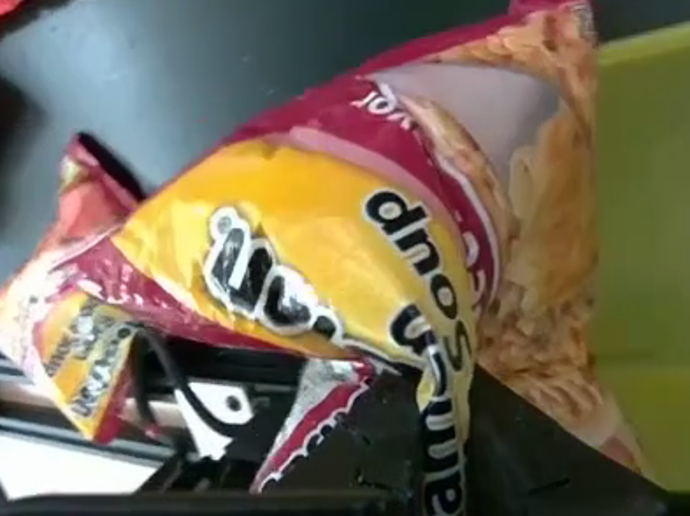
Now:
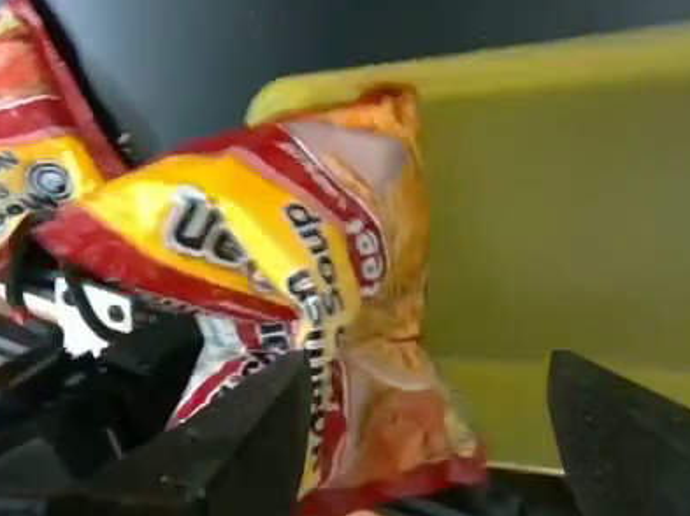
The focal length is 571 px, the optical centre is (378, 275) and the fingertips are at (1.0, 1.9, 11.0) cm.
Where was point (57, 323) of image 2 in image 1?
[185, 427]
